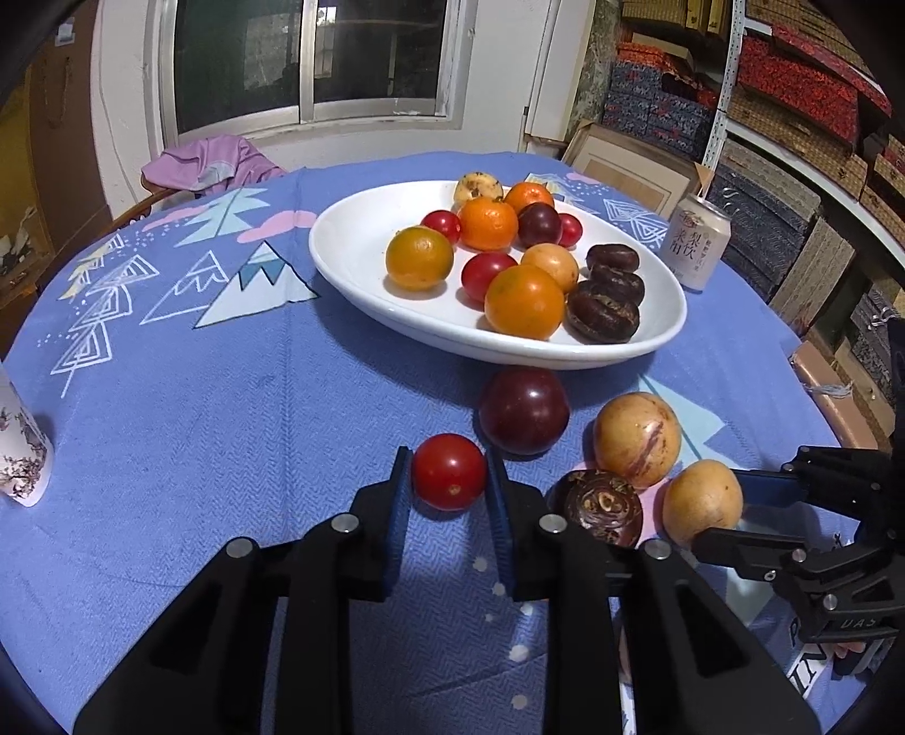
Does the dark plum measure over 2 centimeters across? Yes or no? Yes
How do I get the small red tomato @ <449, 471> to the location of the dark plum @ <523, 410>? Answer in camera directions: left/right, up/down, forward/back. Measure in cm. right 2.9 / up 1.7 / forward 2.4
